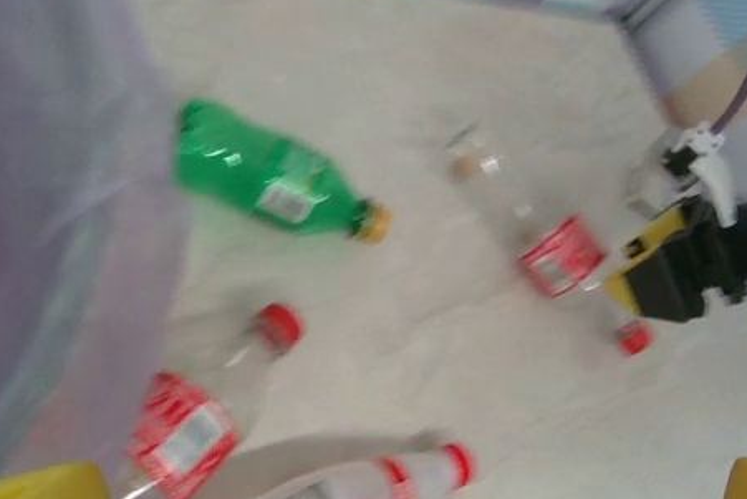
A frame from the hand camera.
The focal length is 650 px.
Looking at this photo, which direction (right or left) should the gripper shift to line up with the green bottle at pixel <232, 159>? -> left
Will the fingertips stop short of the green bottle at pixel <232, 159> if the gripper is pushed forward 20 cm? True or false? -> true
